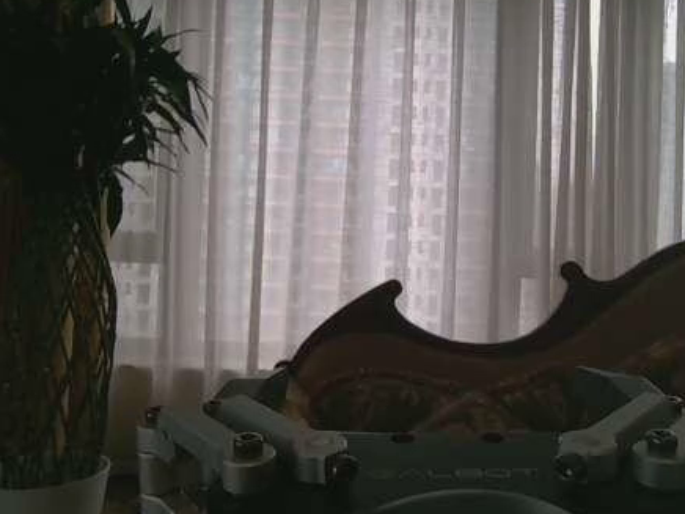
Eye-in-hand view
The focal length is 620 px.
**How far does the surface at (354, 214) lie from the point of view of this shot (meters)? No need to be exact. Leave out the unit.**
2.44

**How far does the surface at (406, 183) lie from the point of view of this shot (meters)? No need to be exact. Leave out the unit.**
2.42

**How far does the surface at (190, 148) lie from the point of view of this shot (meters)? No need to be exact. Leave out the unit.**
2.49

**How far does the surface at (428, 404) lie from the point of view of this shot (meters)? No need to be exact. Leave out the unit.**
1.61

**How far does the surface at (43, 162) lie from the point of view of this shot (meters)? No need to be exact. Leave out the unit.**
1.74

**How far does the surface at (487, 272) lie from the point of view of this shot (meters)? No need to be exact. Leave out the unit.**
2.41

